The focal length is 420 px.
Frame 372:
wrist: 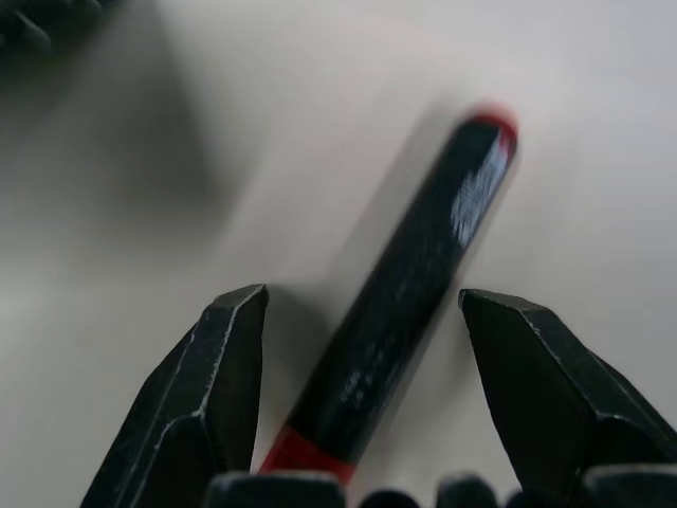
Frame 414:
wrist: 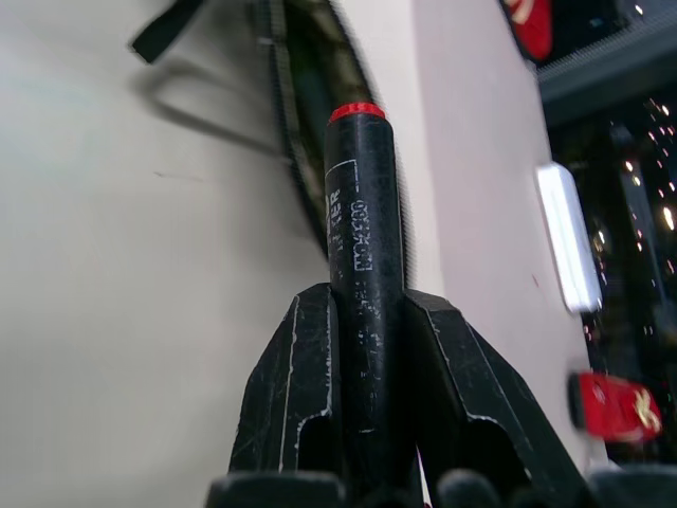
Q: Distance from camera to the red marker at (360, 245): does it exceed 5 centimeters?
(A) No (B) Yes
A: (B)
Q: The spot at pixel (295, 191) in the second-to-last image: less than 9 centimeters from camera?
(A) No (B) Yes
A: (A)
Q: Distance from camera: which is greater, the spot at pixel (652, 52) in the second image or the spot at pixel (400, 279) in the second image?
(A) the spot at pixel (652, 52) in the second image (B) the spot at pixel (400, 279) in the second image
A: (A)
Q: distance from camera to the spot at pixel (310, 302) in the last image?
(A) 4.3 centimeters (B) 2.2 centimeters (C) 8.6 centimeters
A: (C)
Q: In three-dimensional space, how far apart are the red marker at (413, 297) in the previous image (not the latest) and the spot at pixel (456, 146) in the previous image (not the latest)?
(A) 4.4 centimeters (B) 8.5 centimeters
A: (A)
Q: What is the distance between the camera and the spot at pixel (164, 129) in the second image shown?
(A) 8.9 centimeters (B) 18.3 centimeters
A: (B)
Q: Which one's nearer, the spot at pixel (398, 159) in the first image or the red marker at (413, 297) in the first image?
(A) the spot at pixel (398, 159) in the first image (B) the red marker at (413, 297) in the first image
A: (B)
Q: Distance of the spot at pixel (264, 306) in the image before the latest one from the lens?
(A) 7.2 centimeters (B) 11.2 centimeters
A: (B)
